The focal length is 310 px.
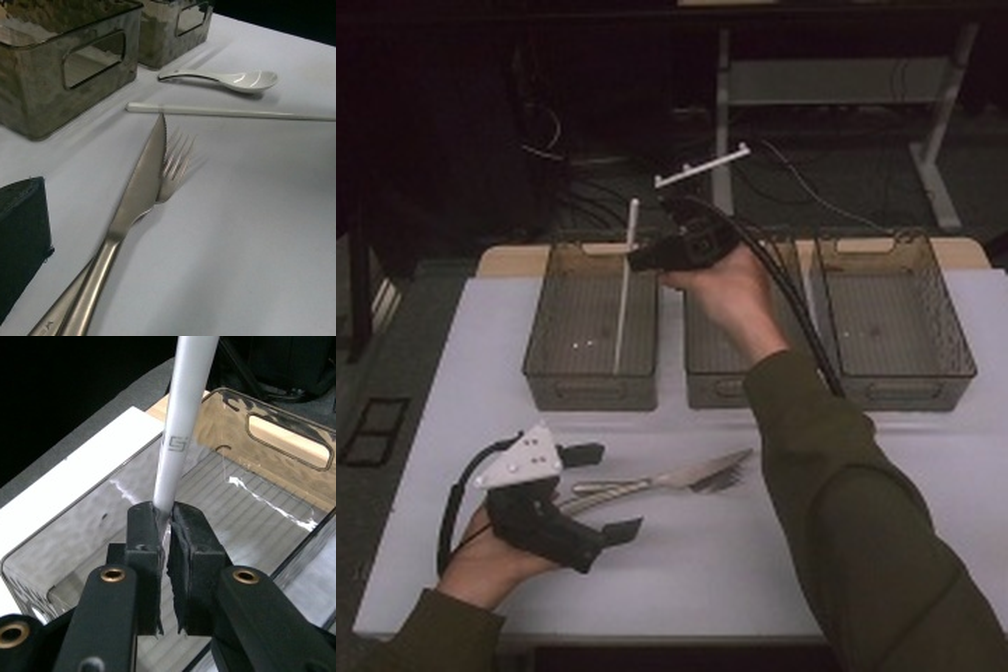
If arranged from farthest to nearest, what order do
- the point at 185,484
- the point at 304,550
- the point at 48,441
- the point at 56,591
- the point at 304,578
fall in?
the point at 48,441
the point at 185,484
the point at 56,591
the point at 304,578
the point at 304,550

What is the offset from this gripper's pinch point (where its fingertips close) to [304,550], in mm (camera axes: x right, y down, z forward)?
(92, 24, 94)

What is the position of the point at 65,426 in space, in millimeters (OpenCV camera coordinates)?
(-431, -325, 1228)

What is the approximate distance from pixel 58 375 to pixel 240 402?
0.978m

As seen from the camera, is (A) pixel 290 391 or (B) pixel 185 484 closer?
(B) pixel 185 484

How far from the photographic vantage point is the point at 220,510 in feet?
1.011

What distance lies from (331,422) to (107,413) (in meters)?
0.898

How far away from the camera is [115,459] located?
0.379 m

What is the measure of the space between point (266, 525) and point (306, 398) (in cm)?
120.1

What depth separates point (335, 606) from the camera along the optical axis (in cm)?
24.3

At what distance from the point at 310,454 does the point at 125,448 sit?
21.0cm

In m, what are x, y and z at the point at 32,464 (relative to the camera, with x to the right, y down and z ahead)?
(-0.567, -0.168, 1.218)

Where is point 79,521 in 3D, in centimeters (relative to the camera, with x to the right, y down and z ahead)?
(-8.0, 1.6, 26.7)

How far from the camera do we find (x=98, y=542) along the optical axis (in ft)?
0.984

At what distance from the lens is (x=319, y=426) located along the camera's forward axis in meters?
0.250

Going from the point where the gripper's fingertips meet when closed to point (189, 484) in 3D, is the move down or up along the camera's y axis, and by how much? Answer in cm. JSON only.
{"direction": "up", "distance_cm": 2.7}

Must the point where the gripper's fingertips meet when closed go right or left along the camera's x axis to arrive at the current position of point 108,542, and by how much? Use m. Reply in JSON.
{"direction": "left", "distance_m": 0.057}

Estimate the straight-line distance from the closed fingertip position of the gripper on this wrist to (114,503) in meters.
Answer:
0.181

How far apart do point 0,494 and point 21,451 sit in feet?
0.667

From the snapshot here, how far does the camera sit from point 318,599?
9.74 inches

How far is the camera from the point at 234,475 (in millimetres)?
329

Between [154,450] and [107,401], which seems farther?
[107,401]

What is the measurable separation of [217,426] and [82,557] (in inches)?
7.79

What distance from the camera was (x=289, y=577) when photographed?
0.230m

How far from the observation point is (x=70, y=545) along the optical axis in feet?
0.902

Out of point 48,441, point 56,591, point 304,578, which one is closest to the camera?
point 304,578

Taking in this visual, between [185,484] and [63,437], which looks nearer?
[185,484]
